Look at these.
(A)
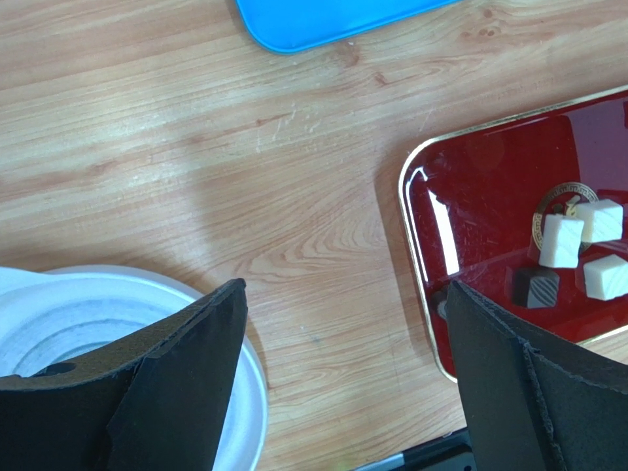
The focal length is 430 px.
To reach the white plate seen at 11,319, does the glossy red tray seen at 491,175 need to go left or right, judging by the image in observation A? Left
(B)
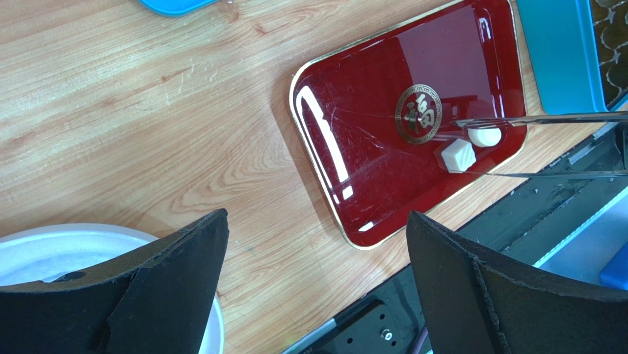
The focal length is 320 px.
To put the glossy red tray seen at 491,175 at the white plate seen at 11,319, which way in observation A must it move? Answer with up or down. Down
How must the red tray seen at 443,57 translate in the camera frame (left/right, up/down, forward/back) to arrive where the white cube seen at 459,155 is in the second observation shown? Right: 1.8 centimetres, down: 9.1 centimetres and forward: 1.0 centimetres
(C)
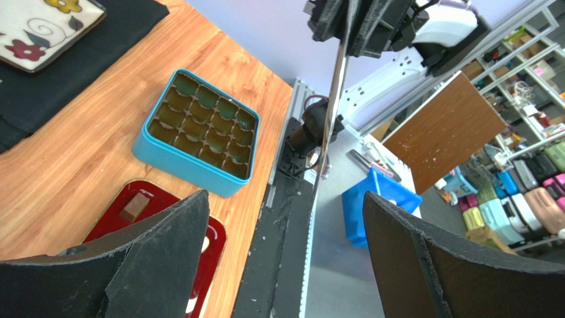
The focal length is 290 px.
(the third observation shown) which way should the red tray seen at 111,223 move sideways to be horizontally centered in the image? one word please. Right
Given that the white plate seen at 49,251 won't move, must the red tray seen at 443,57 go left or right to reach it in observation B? Left
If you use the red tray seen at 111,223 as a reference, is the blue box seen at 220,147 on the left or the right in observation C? Right
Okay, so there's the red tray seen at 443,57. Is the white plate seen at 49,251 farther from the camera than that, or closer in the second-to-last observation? Closer
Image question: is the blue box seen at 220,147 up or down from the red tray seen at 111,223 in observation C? Up
